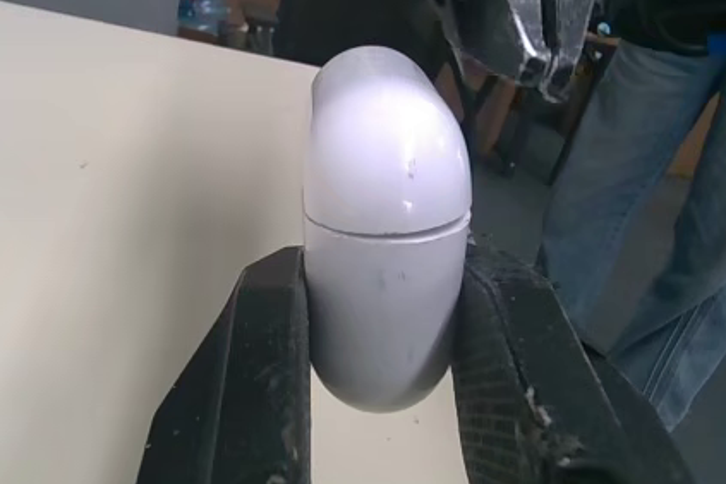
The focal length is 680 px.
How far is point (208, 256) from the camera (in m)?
0.297
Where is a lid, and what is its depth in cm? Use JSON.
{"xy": [385, 170], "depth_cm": 7.7}
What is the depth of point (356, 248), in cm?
7.7
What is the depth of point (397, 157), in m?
0.077
